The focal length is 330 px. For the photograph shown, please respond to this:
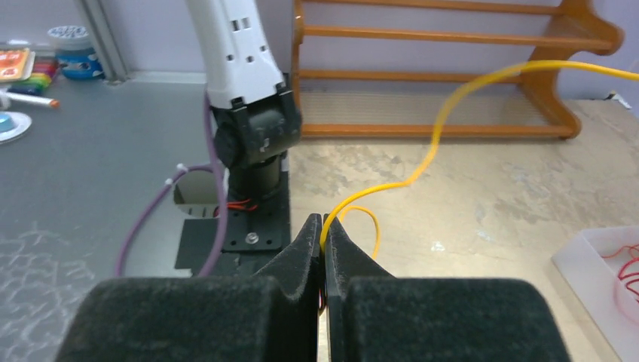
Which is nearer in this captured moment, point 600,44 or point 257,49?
point 257,49

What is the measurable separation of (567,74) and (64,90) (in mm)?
970

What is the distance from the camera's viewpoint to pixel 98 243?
0.362m

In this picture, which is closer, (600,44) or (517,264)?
(517,264)

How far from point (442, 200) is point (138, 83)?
0.549 m

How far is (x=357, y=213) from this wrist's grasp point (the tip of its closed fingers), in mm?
285

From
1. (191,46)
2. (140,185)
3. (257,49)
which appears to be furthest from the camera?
(191,46)

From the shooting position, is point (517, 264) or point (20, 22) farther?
point (20, 22)

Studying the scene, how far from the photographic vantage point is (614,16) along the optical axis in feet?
2.023

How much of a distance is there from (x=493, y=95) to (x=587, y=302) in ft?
1.410

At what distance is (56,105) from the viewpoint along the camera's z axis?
508mm

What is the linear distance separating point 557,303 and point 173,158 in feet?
1.694

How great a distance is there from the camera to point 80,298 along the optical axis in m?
0.320

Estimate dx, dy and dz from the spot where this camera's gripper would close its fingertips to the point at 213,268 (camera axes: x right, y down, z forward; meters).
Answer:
(-0.118, 0.072, 0.199)

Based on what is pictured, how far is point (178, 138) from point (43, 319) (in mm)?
274

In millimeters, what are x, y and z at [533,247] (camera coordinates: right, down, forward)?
(268, 79, 417)

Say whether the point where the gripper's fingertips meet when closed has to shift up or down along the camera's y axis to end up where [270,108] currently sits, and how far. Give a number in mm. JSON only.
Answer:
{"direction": "up", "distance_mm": 91}

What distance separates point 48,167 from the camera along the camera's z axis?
1.407 ft

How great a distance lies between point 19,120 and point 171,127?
209 millimetres

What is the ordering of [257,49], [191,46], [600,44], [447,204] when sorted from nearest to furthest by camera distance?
[257,49] → [447,204] → [600,44] → [191,46]

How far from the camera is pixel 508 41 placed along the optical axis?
466 millimetres

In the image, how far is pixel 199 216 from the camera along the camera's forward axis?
0.398 m

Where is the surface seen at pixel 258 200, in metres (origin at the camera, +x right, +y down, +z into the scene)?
(-0.085, 0.017, 0.410)

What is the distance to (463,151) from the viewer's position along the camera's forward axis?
0.534 meters

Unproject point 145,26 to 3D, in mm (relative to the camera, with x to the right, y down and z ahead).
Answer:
(-304, -269, 547)

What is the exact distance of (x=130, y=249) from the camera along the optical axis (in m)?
0.362

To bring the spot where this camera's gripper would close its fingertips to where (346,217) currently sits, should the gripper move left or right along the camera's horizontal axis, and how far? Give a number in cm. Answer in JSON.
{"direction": "right", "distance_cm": 2.8}
